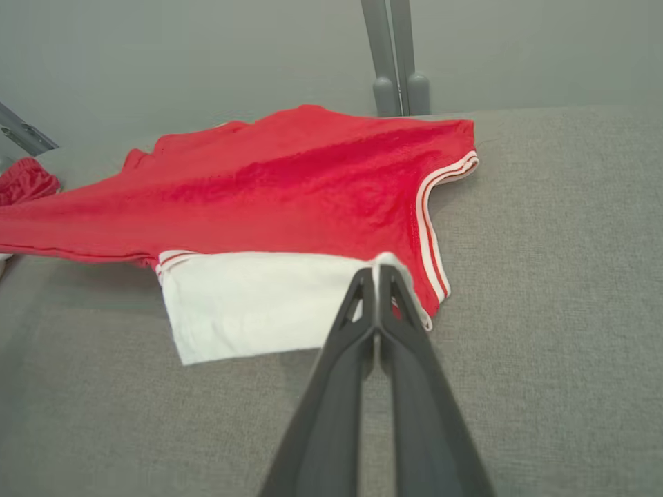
Q1. What's the range from the camera to the spot at pixel (101, 335) (millimetres)? Roughly is fine. Digits only.
A1. 342

Q2. Could you check which is nearer to the camera, the garment located at (282, 192) or the spot at pixel (18, 190)?
A2. garment located at (282, 192)

Q3. If you measured from the camera, would the spot at pixel (88, 70) or the spot at pixel (501, 83) be closer?
A3. spot at pixel (501, 83)

Q4. distance from camera to the spot at pixel (269, 293) (millimetres)? Roughly is fine. Digits only.
A4. 181

